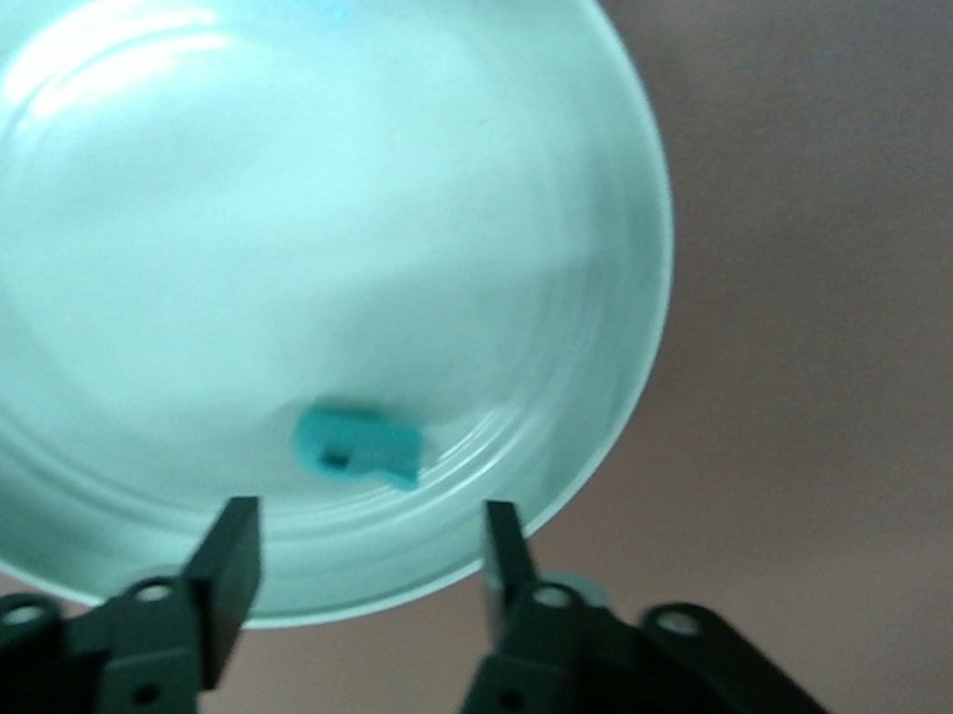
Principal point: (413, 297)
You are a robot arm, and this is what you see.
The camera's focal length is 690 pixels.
> Tell me where the teal letter is, measured from the fingertips: x, y, z in meters, camera axes x right, y down, z forward.
(-0.005, -0.022, 0.020)
